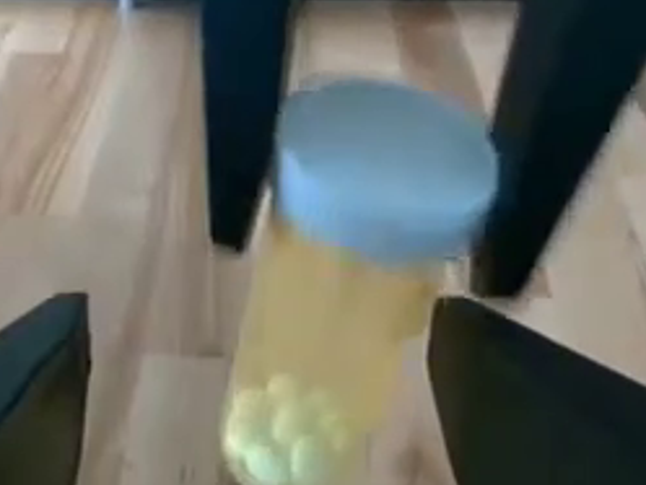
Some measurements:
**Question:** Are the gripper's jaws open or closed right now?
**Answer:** The gripper's jaws are open, with a wide gap between them.

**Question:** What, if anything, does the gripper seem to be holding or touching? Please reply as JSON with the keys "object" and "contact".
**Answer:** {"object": null, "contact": "none clearly visible"}

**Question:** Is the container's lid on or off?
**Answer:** The lid is on the container.

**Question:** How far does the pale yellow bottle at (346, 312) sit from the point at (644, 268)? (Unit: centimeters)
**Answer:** Roughly 33.4 cm in a straight line.

